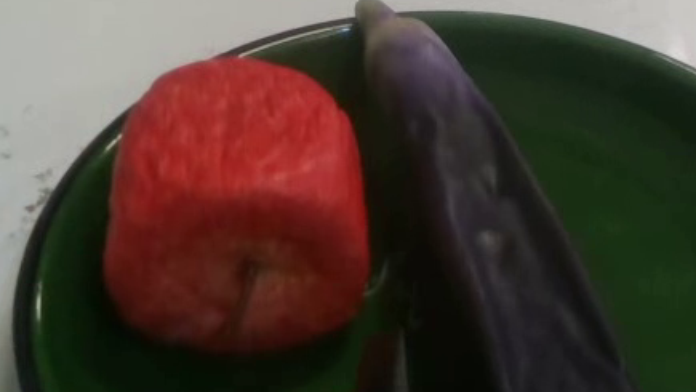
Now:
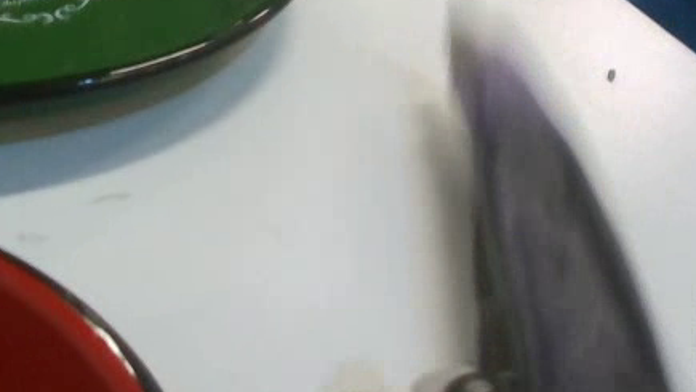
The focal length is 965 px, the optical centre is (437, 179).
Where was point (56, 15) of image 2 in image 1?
hidden
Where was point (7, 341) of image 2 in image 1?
out of view
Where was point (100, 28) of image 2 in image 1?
hidden
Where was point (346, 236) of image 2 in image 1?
out of view
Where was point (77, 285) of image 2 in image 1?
out of view
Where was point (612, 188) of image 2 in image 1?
out of view
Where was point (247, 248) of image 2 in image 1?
out of view
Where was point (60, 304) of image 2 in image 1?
out of view
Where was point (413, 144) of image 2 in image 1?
out of view
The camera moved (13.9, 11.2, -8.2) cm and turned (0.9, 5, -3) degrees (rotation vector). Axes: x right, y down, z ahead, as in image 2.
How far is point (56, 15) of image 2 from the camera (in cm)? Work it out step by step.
Match in image 1: hidden, so can't triangulate
Depth by eye ≈ 34.9 cm
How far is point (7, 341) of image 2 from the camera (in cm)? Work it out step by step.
Match in image 1: out of view, so can't triangulate
Depth by eye ≈ 20.8 cm
